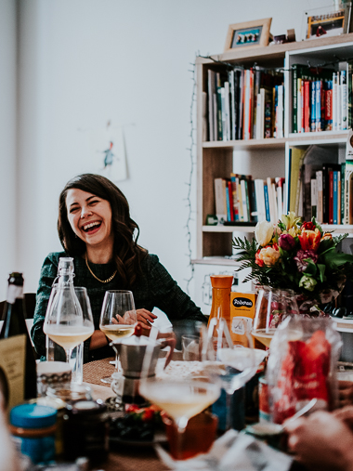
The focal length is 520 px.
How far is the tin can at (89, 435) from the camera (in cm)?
86.4
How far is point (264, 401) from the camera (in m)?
1.023
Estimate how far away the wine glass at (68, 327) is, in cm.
120.4
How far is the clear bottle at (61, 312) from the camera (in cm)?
121.0
